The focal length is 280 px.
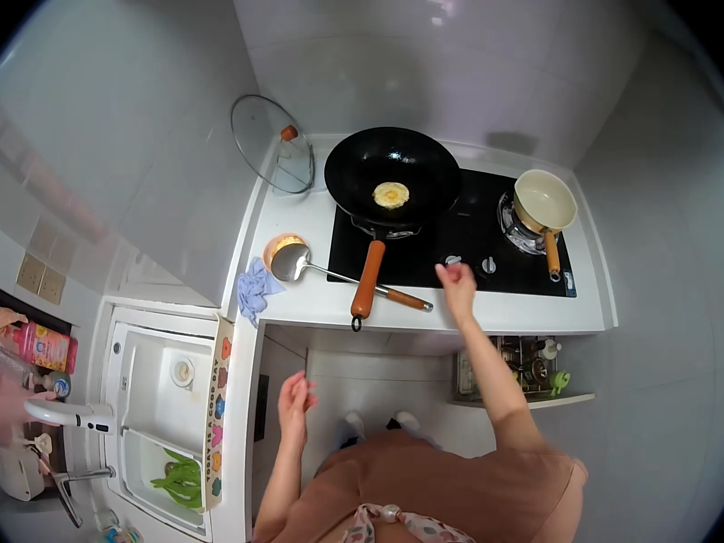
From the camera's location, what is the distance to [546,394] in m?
0.733

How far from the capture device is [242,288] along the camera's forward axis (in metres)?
0.631

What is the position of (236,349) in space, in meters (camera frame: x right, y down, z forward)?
(-0.299, 0.183, 0.597)

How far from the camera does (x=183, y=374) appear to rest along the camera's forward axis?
0.776m

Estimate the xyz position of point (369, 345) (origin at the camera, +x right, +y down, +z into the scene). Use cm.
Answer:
(3.5, 34.0, 124.9)

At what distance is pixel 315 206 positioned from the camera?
0.754m

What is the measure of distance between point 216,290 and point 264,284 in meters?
0.123

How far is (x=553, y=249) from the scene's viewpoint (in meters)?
0.542

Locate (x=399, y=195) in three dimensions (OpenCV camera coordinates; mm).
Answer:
(94, -195, 687)

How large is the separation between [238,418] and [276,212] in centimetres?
55.6

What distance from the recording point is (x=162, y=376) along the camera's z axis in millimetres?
740

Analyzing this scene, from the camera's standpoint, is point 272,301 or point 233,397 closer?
point 233,397

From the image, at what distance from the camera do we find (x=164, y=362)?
0.756 meters

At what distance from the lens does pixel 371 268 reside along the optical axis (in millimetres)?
493

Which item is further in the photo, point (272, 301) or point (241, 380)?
point (272, 301)

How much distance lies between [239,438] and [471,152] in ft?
3.293

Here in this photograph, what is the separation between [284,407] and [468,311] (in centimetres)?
37.8

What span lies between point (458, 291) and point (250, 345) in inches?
18.70

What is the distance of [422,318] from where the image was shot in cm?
62.5

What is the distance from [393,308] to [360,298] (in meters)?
0.177
